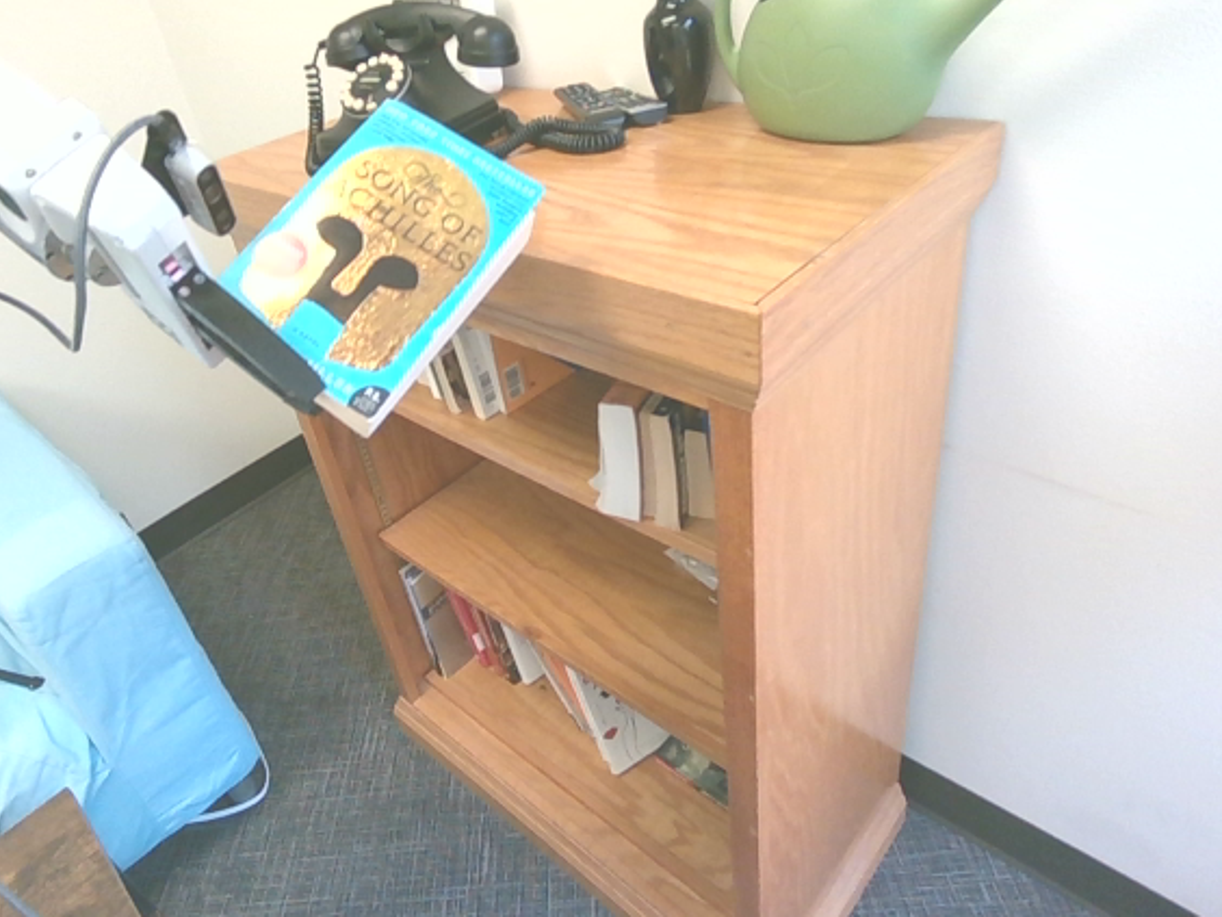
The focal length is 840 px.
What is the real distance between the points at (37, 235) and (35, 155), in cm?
5.9
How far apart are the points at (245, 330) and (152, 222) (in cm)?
8.4
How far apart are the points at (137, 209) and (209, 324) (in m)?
0.086
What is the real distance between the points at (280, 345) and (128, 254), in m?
0.096
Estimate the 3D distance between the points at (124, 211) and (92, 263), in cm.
11.8
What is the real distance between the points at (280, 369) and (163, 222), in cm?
10.4
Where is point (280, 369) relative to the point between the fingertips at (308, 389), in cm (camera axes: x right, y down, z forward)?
-1.2, -1.1, -1.7
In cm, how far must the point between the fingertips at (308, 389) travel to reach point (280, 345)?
3.2
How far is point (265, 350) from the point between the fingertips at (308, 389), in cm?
3.6
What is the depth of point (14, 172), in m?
0.448
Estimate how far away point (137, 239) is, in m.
0.441
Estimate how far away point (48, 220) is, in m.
0.473
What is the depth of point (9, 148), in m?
0.448
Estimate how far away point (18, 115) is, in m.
0.507
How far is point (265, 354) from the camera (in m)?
0.503
